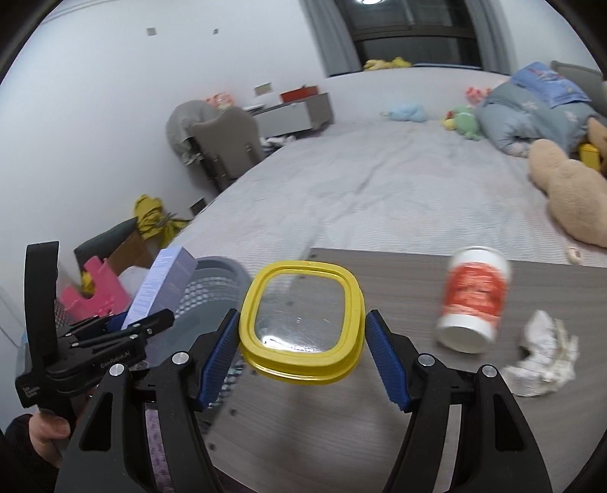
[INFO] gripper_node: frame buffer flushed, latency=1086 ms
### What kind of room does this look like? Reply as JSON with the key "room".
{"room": "bedroom"}

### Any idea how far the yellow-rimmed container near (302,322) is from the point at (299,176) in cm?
about 81.2 centimeters

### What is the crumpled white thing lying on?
The grey tabletop

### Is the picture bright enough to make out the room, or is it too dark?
It is bright enough to make out the room clearly.

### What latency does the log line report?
The log line reports a latency of 1086 ms.

